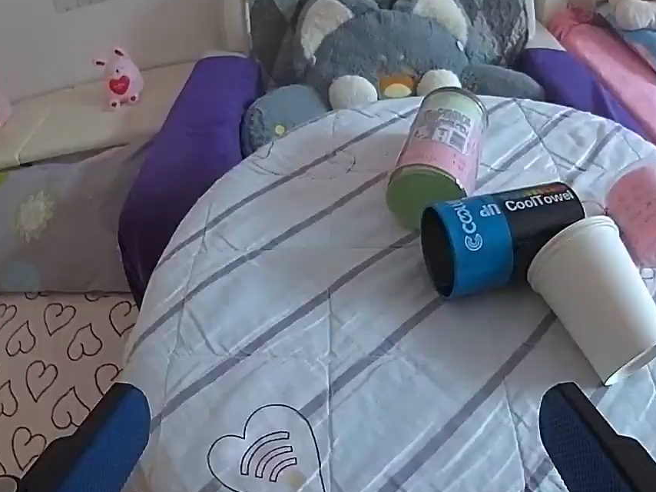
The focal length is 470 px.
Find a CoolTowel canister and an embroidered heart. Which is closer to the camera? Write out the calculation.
CoolTowel canister: at (482, 242), depth ≈ 28.9 cm
Embroidered heart: at (273, 461), depth ≈ 25.0 cm
Depths: 25.0 < 28.9
Answer: embroidered heart
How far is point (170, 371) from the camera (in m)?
0.297
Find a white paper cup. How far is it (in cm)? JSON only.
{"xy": [584, 270], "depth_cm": 26.6}
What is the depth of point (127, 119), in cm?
108.2
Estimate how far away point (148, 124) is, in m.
1.050
